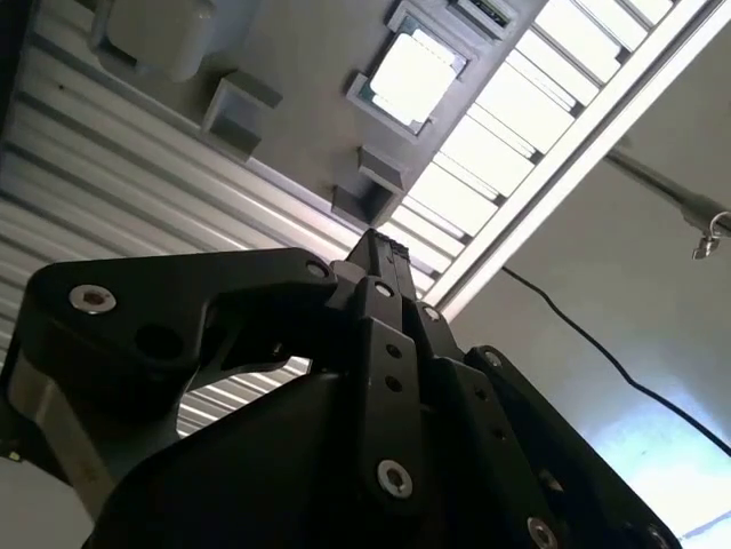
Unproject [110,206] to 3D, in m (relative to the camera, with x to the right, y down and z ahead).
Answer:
(-0.193, -0.051, 0.340)

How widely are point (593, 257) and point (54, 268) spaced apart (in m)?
1.476

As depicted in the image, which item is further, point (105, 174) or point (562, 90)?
point (105, 174)

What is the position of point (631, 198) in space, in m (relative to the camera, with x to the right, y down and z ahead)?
(0.742, -0.210, 1.249)

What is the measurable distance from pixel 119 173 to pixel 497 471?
0.341 m

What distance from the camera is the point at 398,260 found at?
147 mm

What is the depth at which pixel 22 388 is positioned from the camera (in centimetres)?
6.9

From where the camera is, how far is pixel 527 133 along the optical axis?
31.7 cm

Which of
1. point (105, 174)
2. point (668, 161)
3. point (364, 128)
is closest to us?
point (364, 128)

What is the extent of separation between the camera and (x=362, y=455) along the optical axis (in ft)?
0.207

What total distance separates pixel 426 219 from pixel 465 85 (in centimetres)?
10.1

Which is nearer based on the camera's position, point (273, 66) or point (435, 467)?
point (435, 467)

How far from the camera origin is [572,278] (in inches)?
54.70

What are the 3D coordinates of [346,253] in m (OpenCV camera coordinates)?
(-0.015, -0.017, 0.366)

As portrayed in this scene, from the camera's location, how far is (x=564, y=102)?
306 millimetres

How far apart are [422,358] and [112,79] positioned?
0.980ft

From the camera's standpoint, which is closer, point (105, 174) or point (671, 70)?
point (671, 70)

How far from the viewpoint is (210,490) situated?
2.26 inches

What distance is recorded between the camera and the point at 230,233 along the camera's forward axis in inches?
13.95

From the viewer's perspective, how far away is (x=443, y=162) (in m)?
0.327

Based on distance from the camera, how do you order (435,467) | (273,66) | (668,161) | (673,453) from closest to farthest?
1. (435,467)
2. (273,66)
3. (668,161)
4. (673,453)

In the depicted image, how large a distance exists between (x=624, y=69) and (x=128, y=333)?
338 mm

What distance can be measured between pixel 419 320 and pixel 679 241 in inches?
59.78
